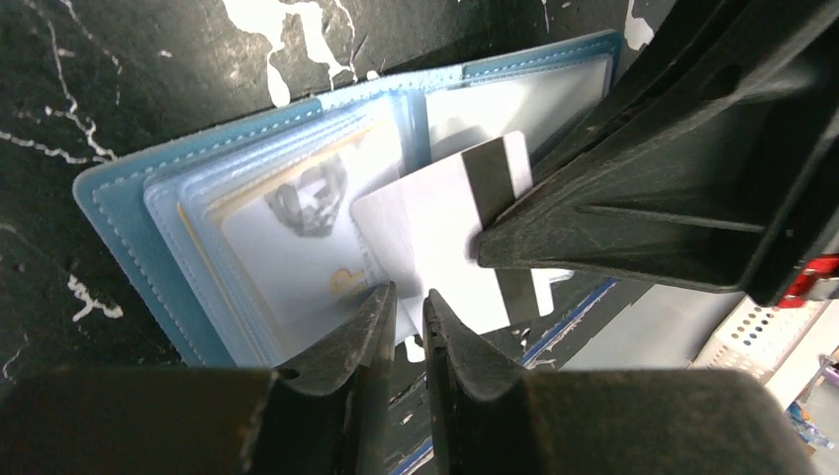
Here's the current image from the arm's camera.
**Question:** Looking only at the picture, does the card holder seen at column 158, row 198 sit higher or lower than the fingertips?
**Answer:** Higher

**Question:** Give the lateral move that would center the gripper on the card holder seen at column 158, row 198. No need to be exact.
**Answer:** Left: 5 cm

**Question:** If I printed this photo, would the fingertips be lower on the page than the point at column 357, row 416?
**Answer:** No

